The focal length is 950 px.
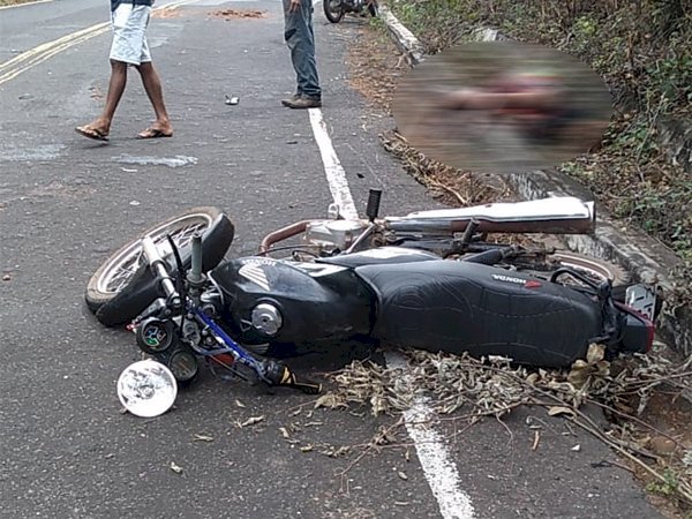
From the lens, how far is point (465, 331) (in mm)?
3939

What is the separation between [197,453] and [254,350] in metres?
0.62

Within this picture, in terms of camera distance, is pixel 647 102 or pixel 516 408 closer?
pixel 516 408

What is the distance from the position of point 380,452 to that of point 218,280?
3.38 feet

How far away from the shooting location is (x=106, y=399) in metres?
3.83

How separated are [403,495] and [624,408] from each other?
117 centimetres

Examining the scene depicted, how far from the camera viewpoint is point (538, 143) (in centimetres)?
261

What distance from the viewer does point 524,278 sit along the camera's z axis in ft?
13.2

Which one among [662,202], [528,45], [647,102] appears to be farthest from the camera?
[647,102]

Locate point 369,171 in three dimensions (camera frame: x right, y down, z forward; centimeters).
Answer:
(18, -68, 732)

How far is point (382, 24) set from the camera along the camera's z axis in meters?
16.6

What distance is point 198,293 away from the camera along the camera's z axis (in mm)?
3832

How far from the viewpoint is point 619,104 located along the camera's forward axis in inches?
288

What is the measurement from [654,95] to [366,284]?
3.77 meters

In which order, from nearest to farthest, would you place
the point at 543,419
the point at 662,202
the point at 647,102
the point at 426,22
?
the point at 543,419
the point at 662,202
the point at 647,102
the point at 426,22

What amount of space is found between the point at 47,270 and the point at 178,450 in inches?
83.2

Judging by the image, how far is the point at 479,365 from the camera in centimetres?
390

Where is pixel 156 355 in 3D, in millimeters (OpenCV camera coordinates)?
(-757, 384, 3793)

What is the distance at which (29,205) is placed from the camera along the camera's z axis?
6336 mm

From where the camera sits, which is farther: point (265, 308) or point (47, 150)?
point (47, 150)

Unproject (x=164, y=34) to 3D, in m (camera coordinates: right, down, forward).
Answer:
(-3.14, -3.90, 16.44)

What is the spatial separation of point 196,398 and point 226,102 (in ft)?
22.3

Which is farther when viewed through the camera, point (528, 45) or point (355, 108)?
point (355, 108)
